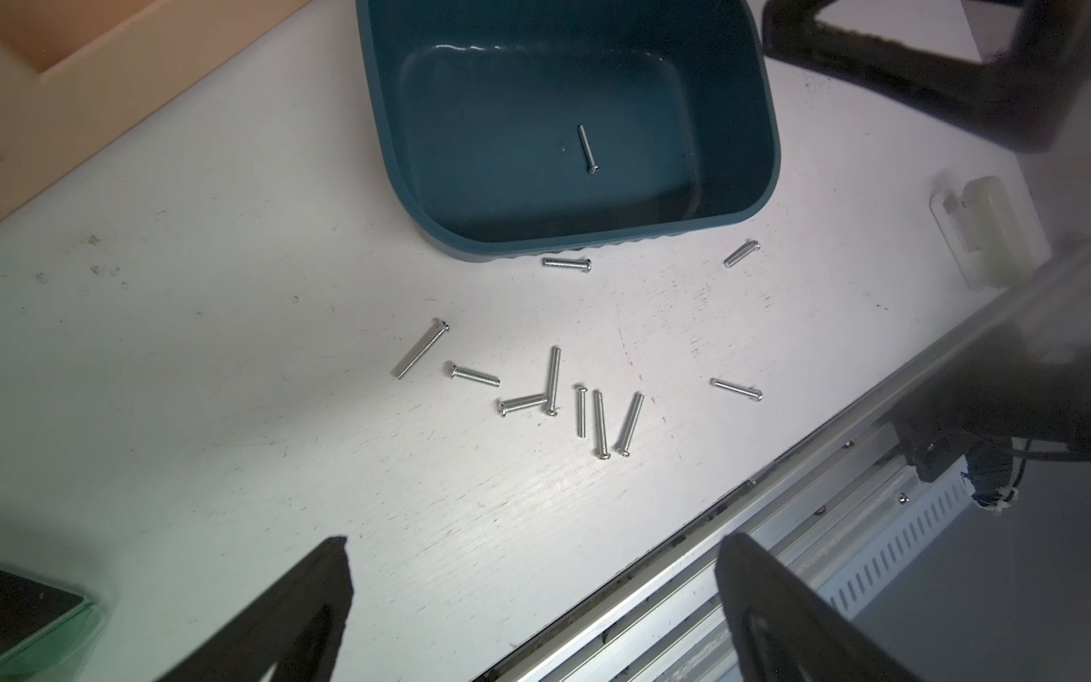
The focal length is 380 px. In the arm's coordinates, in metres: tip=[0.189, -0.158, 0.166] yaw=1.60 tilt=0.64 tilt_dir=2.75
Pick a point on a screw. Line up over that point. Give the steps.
Screw: pixel (752, 394)
Going straight down, the gripper lands at: (469, 447)
Gap right in the image ≈ 0.221 m
Gap up in the image ≈ 0.029 m
Image right, in the arm's axes = (cos(yaw), sin(yaw)) = (cos(1.60), sin(1.60)) = (-0.029, 1.000)
Image up, in the arm's axes = (-sin(yaw), cos(yaw)) = (-1.000, -0.029)
Move = gap right × image right + gap up × image up = 0.221 × (-0.029, 1.000) + 0.029 × (-1.000, -0.029) = (-0.035, 0.220) m
Goal = tip + move = (0.189, -0.158) + (-0.035, 0.220) = (0.154, 0.062) m
Distance to move = √((-0.035)² + 0.220²) = 0.223 m
Lined up to begin with (within 0.02 m)? 0.223 ≥ 0.02, so no
